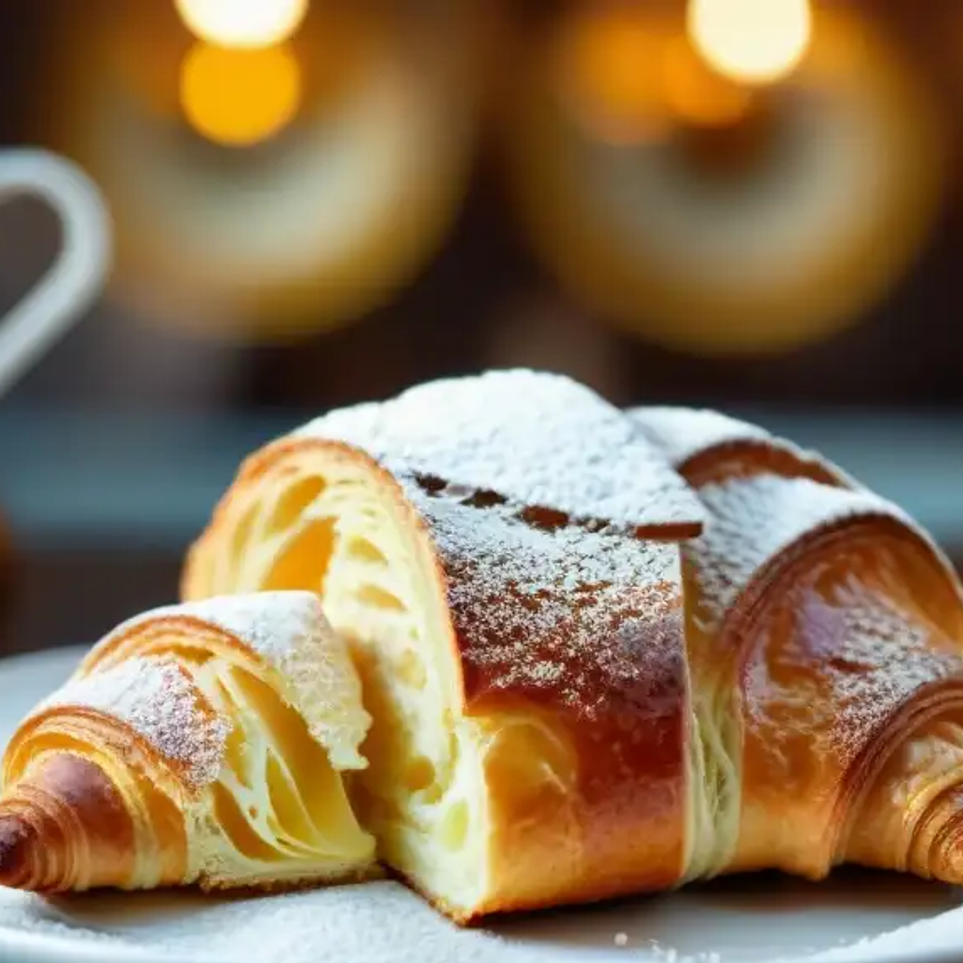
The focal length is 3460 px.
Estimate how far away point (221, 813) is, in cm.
49.3
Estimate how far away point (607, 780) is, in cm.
48.6
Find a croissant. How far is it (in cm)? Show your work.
Pixel: (493, 631)
Endpoints: (383, 403), (616, 894)
Apparent span = √((616 − 383)² + (894 − 403)²) = 543 px
True span ≈ 7.8 cm
Distance = focal length × true span ÷ apparent span = 3460 × 7.8 ÷ 543 = 49.7 cm
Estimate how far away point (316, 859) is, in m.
0.501
